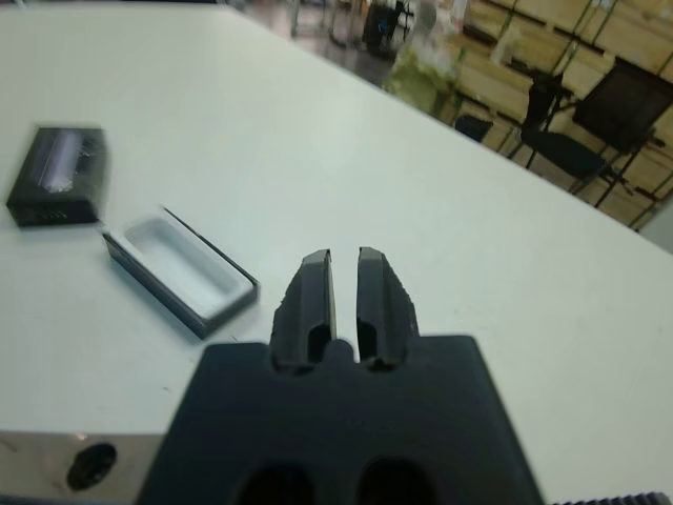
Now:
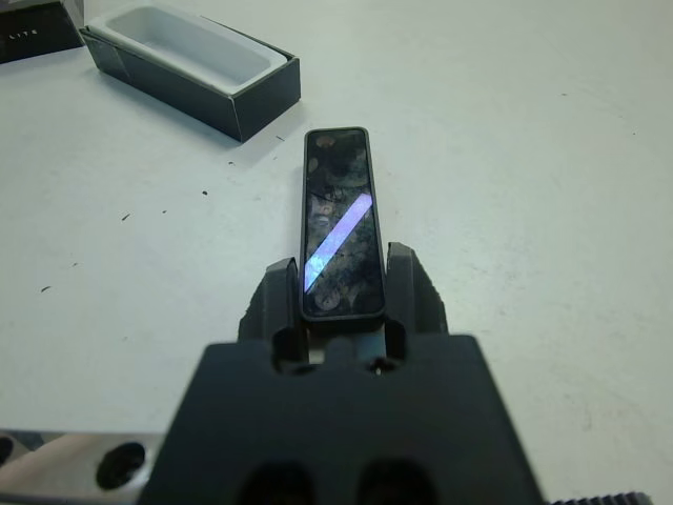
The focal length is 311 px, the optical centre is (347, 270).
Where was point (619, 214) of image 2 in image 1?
hidden
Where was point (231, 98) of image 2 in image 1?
[202, 320]
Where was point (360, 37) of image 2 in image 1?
[314, 244]
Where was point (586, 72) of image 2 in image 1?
[473, 288]
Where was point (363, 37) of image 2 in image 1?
[316, 244]
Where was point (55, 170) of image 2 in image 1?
[58, 353]
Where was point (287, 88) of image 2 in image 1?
[247, 300]
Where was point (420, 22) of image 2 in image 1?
[361, 232]
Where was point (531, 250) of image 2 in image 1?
hidden
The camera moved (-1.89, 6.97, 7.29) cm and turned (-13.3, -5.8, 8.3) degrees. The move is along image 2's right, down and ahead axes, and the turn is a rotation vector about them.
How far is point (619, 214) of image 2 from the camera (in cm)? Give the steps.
Match in image 1: hidden, so can't triangulate
Depth ≈ 14.7 cm
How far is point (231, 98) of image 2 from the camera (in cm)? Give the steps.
Match in image 1: (202, 320)
Lens distortion: small
With the camera's turn undone = (202, 320) rotated by (13.3, 5.8, -8.3) degrees = (244, 264)
Parallax in y = 264 - 98 = 166 px
Pixels from centre = 264 - 270 = -6 px
Depth = (focal length * move down - pixels from centre * move ahead) / parallax = (311 * 6.97 - (-6) * 7.29) / 166 = (2167.67 - (-43.74)) / 166 = 2211.41 / 166 = 13.3 cm
